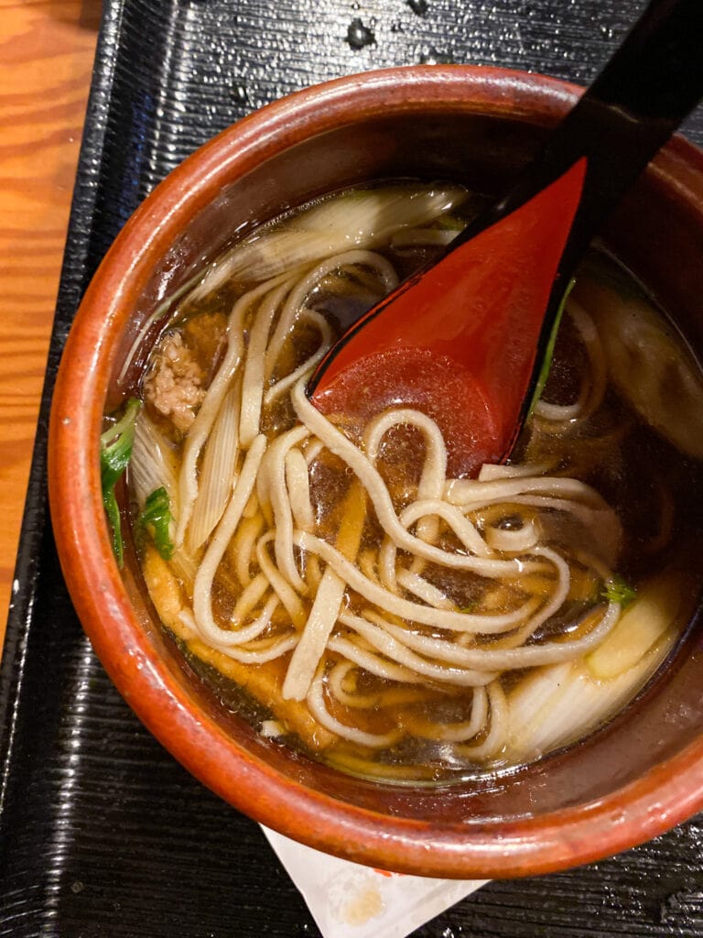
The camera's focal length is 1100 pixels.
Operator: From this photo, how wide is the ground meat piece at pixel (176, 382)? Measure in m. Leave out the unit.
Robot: 0.012
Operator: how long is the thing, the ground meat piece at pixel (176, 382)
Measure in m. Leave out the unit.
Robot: 0.021
